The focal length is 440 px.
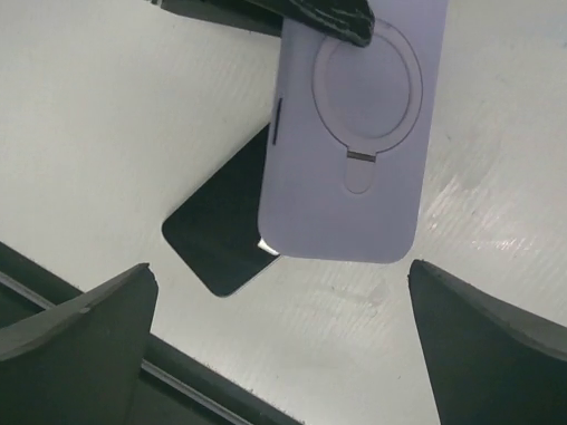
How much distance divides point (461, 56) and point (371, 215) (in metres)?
0.13

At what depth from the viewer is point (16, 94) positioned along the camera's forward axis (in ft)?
1.01

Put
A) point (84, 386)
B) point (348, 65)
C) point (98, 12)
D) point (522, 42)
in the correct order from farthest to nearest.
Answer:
point (98, 12) → point (522, 42) → point (348, 65) → point (84, 386)

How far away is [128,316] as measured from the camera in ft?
0.40

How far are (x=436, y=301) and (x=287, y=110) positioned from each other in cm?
9.8

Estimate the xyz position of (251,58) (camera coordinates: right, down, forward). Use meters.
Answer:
(-0.020, -0.097, 0.276)

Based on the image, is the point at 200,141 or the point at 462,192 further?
the point at 200,141

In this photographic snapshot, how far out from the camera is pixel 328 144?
18.7 centimetres

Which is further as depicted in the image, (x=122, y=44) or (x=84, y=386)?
(x=122, y=44)

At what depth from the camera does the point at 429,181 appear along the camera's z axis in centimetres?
27.2

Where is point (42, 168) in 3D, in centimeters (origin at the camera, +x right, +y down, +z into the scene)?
(-17.4, -3.1, 31.5)

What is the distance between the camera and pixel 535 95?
0.25 m

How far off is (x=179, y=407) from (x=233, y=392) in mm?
45

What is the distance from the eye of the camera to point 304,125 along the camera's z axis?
183mm

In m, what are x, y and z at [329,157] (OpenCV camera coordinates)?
(0.020, -0.023, 0.188)

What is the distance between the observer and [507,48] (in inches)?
9.87

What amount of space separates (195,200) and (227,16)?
0.14 metres

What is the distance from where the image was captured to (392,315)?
291 mm

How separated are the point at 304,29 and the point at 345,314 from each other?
0.19 metres

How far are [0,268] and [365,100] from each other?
1.012ft

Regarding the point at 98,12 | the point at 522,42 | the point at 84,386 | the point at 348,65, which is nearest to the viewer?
the point at 84,386

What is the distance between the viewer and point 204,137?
290mm

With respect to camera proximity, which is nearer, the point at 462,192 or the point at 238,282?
the point at 462,192
